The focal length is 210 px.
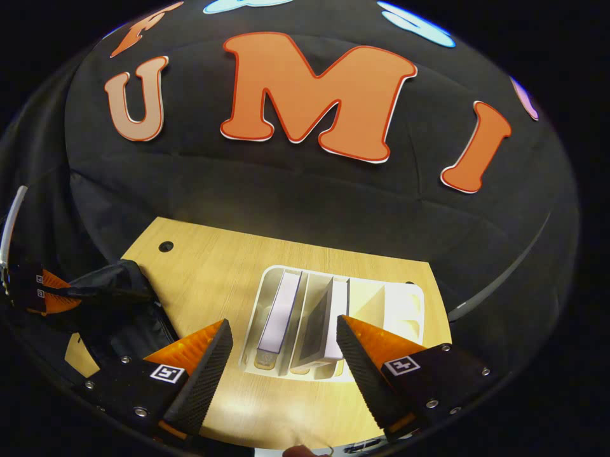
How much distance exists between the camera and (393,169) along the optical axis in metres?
0.417

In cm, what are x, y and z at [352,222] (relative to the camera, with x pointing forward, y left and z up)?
(57.8, -13.8, 2.0)

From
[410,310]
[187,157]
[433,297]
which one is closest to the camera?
[410,310]

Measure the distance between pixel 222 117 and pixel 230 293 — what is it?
0.495 metres

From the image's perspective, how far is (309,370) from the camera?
347mm

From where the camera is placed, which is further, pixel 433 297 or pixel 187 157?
pixel 433 297

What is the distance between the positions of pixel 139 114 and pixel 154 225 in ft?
1.671

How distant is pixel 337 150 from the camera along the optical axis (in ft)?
1.316

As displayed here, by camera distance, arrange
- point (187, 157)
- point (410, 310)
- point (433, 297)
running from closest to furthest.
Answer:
1. point (410, 310)
2. point (187, 157)
3. point (433, 297)

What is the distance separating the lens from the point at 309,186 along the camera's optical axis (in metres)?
0.497

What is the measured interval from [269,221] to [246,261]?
157 millimetres

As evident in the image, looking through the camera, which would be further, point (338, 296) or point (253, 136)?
point (253, 136)

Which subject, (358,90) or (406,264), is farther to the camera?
(406,264)

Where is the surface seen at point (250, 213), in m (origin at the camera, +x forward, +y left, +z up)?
(0.610, 0.167, 0.053)

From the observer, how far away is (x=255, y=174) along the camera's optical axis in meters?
0.485

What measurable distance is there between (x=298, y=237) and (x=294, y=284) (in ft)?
1.205

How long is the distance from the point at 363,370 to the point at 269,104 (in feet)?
1.474

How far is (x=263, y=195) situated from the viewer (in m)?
0.540

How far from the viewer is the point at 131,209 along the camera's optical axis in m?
0.659

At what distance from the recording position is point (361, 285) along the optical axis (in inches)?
16.02

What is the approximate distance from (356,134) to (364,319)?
1.485ft

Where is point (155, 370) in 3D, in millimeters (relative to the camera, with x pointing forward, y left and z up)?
(52, 65, -75)

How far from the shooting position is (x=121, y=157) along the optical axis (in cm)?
43.6
